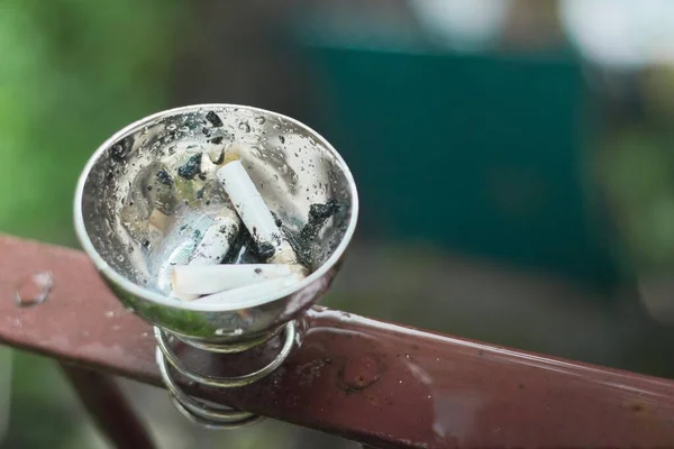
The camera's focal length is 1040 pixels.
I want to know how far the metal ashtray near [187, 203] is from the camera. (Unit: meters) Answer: 0.279 m
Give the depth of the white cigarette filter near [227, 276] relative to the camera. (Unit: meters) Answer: 0.250 m
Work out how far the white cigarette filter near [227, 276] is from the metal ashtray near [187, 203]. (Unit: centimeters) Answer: 3.6 cm
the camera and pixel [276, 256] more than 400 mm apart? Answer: No
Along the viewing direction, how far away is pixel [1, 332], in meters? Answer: 0.278 m
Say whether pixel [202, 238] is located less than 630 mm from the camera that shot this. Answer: Yes
